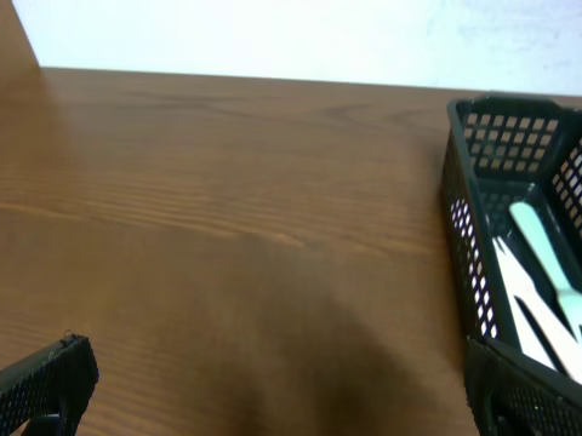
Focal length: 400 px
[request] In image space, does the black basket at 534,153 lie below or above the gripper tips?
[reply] above
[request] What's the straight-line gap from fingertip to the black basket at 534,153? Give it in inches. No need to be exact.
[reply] 16 in
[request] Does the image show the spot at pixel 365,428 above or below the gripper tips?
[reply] below
